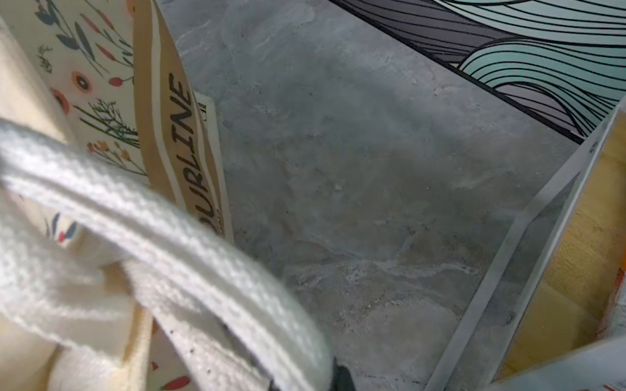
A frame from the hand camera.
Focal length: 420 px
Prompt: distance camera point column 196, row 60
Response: About 49.9 cm.

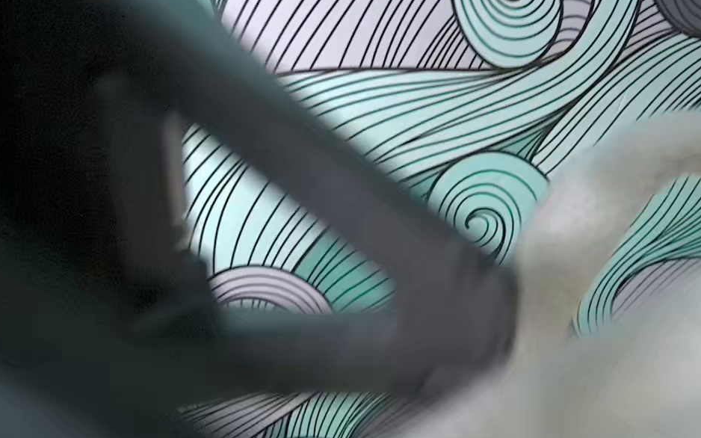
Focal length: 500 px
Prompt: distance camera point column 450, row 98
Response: About 47.1 cm.

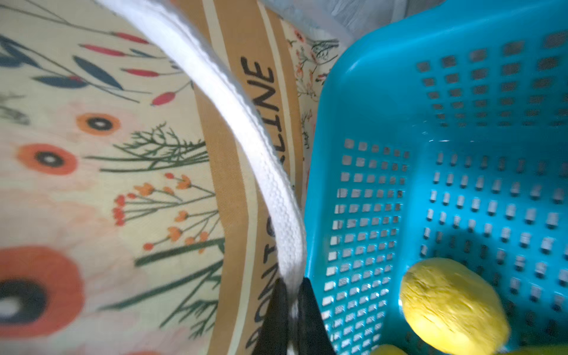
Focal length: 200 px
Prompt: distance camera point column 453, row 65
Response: About 9.7 cm.

